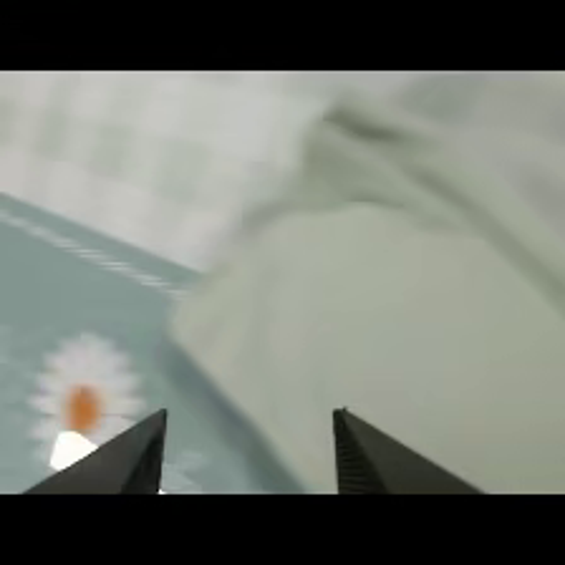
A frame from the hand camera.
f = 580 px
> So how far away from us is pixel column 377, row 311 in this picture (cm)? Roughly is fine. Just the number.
32
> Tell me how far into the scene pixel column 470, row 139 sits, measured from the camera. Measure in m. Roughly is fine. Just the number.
0.29
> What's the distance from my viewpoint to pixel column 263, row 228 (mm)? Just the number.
359
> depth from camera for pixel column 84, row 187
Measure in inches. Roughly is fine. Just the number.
18
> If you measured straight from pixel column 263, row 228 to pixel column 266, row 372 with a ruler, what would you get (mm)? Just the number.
89
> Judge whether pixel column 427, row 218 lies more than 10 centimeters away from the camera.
yes
